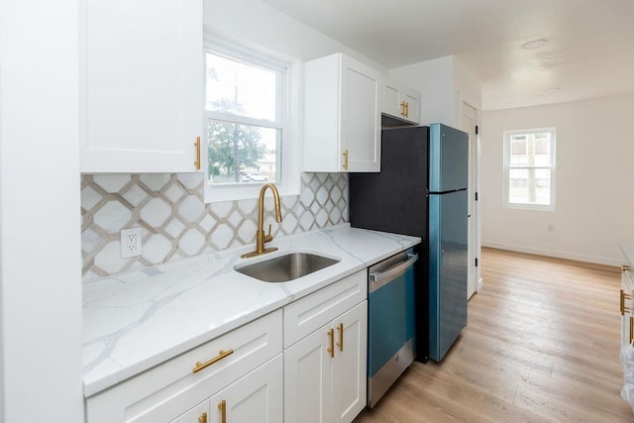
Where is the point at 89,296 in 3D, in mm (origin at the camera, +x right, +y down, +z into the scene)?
(-832, 312, 1257)

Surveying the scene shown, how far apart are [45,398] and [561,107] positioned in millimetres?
6315

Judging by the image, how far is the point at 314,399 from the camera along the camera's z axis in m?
1.46

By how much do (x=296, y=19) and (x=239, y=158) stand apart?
3.27ft

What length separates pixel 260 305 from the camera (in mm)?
1173

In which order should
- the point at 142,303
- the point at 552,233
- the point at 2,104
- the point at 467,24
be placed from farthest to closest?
the point at 552,233 > the point at 467,24 > the point at 142,303 > the point at 2,104

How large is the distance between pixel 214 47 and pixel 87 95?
3.24ft

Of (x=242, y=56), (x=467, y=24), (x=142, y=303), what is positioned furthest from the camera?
(x=467, y=24)

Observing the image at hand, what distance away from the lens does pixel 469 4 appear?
207 centimetres

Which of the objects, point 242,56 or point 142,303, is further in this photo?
point 242,56

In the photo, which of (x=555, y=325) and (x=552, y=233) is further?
(x=552, y=233)

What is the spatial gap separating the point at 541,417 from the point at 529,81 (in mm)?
3398

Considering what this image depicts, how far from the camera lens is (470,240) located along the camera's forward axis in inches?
142

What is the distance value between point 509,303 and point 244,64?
10.9ft

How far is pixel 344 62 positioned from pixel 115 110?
140cm

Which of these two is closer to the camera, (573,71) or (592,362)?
(592,362)

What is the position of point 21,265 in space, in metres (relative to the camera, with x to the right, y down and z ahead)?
(-0.57, 0.10, 0.66)

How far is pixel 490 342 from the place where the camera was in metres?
2.70

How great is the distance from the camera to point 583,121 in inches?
193

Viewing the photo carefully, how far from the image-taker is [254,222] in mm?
2004

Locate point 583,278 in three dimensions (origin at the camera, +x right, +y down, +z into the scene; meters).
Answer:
(3.31, 0.83, 4.26)

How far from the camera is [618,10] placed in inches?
85.0

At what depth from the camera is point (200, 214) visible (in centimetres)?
173
